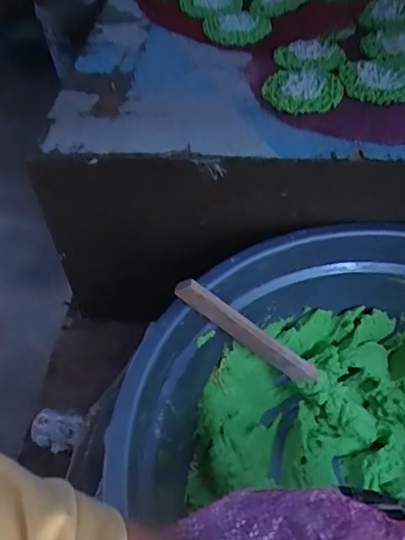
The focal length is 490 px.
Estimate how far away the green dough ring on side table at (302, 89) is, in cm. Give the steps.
Opposite edges: (260, 92), (344, 90)
Real span ≈ 8.3 cm
Span in pixels = √((344 - 260)² + (92 - 90)²) = 84 px
Depth = focal length · real span / span in pixels = 490 · 8.3 / 84 = 48.4 cm
